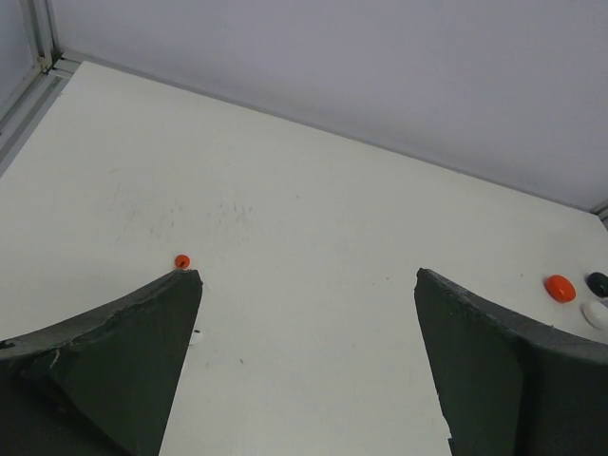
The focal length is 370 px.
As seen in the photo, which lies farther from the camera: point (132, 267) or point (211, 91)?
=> Of the two, point (132, 267) and point (211, 91), the farther is point (211, 91).
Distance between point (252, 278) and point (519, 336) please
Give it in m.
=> Taking depth into account, point (252, 278) and point (519, 336) are 0.384 meters apart.
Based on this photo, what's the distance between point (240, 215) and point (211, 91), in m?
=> The estimated distance from point (211, 91) to point (240, 215) is 0.273 meters.
